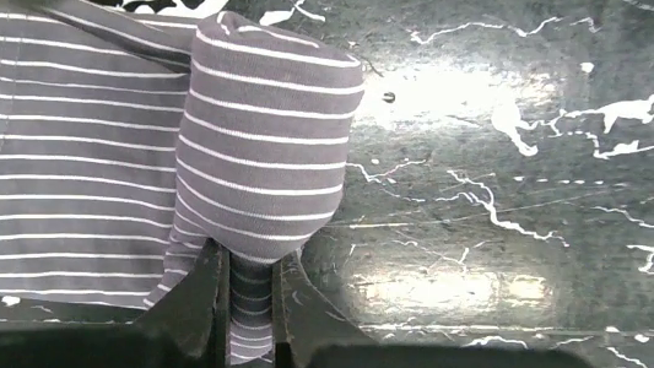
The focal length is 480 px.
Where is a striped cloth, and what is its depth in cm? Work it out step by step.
Position in the image: (63, 149)
Edges: (60, 300), (125, 14)
Span in the image = √((125 - 60)² + (300 - 14)²) = 293 px
Real span ≈ 9.5 cm
Depth = focal length × real span / span in the image = 480 × 9.5 / 293 = 15.6 cm
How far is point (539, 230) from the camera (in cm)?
16.6
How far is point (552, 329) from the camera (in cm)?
17.1
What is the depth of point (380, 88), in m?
0.161
